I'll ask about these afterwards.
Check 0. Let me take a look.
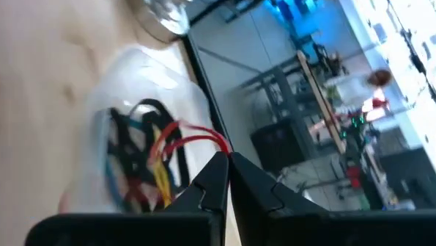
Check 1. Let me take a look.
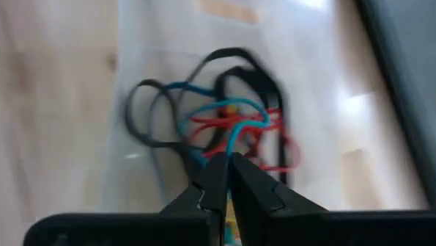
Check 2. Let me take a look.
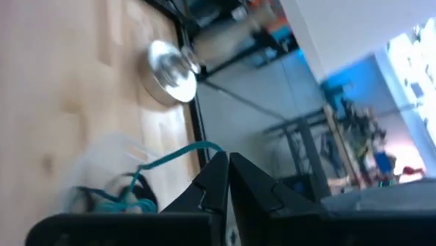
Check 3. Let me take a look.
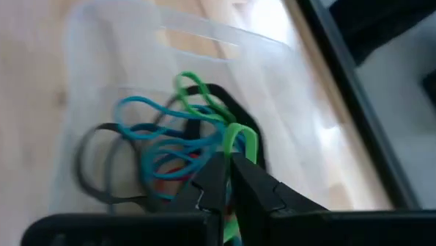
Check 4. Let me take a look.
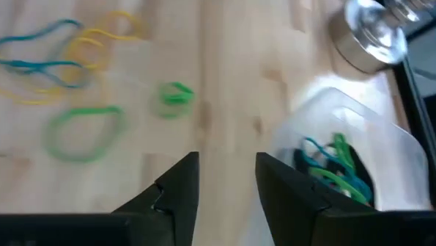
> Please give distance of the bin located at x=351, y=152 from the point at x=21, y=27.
1.2 ft
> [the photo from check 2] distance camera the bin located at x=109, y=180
1.0 ft
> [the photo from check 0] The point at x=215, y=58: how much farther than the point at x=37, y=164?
8.8 ft
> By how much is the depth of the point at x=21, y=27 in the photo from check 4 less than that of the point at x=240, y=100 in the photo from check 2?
8.9 ft
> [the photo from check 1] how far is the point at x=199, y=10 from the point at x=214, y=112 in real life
0.3 ft
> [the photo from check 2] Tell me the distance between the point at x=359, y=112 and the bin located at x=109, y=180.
13.6 ft
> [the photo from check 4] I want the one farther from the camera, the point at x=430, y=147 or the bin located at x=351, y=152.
the point at x=430, y=147
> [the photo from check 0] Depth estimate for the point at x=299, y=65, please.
10.1 ft
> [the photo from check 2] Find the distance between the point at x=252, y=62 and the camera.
12.5 ft
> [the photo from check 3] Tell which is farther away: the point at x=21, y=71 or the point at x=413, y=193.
the point at x=413, y=193
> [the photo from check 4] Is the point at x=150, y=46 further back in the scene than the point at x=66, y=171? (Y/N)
Y
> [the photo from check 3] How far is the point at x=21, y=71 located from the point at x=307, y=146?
0.8 ft
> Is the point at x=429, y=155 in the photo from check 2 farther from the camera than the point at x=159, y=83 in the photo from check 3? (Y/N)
Y
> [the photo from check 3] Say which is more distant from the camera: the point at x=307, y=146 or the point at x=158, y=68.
the point at x=307, y=146
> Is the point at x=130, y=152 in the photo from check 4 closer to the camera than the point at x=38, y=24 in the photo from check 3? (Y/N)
N
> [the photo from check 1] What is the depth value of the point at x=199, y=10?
0.8 ft
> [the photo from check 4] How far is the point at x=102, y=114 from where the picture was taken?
0.7 ft
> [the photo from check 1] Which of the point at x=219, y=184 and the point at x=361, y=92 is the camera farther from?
the point at x=361, y=92
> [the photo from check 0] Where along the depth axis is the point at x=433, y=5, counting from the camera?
10.1 ft
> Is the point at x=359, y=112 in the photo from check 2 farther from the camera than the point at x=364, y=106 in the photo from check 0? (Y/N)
Y
